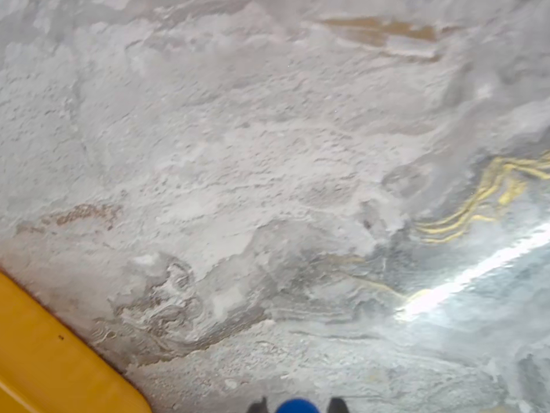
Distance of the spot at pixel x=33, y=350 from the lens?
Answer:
About 13.0 inches.
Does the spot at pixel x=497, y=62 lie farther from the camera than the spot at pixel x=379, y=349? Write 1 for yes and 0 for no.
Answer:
0
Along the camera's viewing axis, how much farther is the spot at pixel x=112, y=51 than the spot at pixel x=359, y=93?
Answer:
About 1.5 inches.
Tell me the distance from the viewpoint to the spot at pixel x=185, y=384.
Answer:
About 13.4 inches.
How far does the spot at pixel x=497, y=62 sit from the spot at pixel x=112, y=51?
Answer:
About 7.3 inches.
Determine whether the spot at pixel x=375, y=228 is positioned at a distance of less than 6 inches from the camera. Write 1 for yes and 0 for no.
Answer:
0
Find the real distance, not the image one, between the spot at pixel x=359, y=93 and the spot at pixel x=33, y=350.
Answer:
About 12.8 inches.
